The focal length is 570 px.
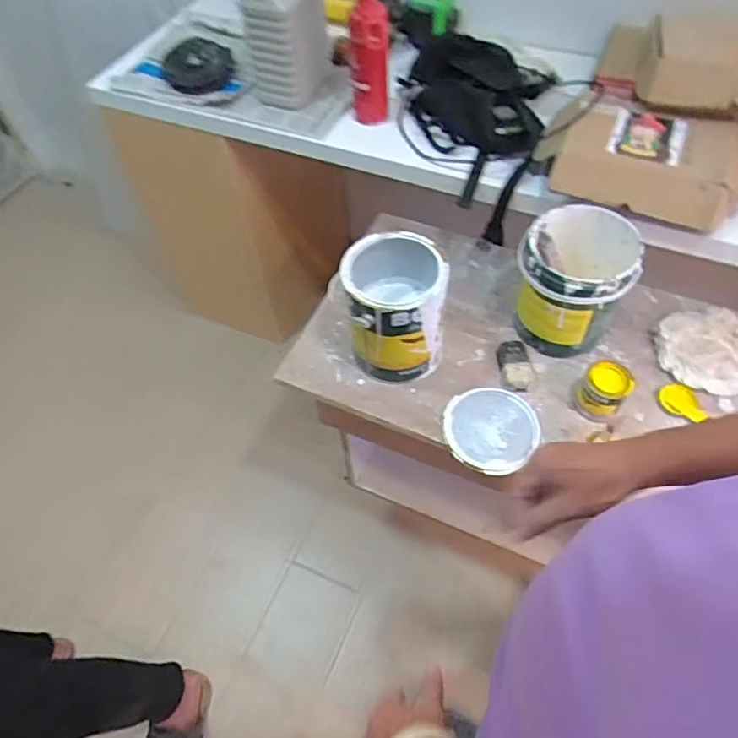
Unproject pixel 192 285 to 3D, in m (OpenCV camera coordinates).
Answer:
(-0.594, -0.279, 1.906)

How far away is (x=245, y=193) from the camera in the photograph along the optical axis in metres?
1.549

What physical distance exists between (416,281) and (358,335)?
185 millimetres

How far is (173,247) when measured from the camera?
176.7cm

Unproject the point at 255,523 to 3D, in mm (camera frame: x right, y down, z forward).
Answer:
(-318, 434, 1587)

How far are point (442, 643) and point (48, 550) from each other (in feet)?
3.426

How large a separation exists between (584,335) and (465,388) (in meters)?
0.228

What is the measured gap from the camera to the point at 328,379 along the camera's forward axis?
1.028m

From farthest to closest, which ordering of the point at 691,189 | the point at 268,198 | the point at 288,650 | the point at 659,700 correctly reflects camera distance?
the point at 268,198
the point at 288,650
the point at 691,189
the point at 659,700

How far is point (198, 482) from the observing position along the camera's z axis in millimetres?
1613

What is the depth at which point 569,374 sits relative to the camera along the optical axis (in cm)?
105.7

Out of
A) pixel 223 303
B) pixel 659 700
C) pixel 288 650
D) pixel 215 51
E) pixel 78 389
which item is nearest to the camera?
pixel 659 700

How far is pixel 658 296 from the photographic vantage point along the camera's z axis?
3.785 ft

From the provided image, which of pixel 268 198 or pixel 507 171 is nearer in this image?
pixel 507 171

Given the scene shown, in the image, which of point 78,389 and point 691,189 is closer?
point 691,189

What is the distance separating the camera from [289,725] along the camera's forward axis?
1299 mm

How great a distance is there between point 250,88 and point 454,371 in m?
0.747

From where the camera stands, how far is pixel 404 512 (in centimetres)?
155.5

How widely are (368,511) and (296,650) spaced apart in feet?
1.278

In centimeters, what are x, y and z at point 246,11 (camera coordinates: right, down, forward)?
(-23.2, -67.4, 107.0)

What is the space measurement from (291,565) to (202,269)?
97.2cm

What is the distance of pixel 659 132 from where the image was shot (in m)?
1.063

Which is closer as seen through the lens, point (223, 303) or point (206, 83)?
point (206, 83)
